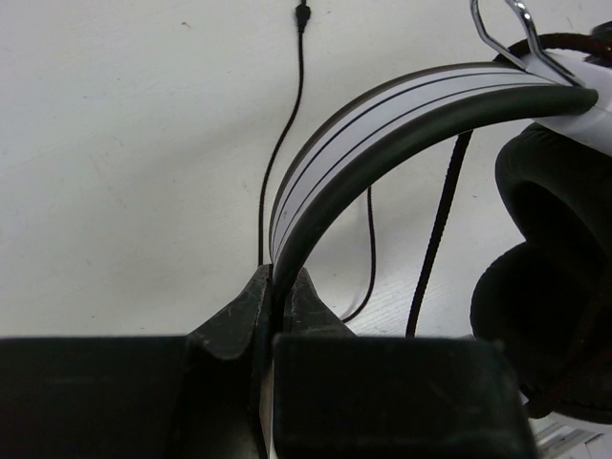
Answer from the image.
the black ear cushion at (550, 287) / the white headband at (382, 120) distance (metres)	0.138
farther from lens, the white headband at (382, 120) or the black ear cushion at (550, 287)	black ear cushion
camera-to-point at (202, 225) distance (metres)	0.371
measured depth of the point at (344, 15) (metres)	0.400
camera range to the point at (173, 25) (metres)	0.381
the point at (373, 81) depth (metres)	0.398
